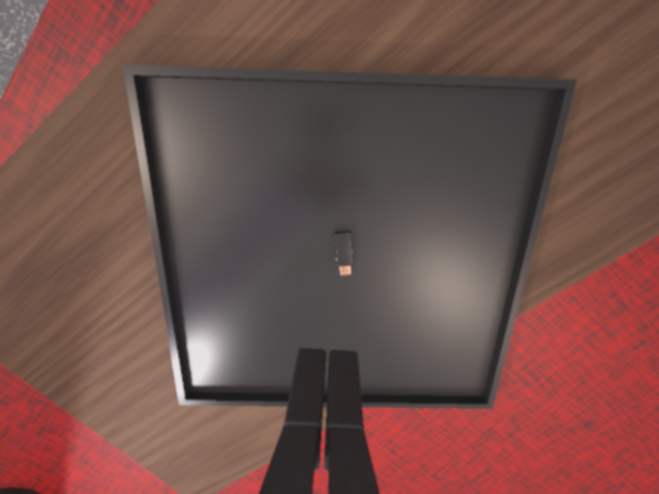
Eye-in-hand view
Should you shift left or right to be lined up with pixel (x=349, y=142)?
Pixel (x=349, y=142)? right.
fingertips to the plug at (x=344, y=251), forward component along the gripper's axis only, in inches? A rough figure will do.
Close to 5 in.
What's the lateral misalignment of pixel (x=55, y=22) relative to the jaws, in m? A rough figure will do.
Looks like 0.16 m to the left.
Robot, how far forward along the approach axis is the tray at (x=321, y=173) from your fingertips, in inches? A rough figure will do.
Something like 5 in.
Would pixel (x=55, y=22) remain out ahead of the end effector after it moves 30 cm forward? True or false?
False
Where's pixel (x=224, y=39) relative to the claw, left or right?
Left!
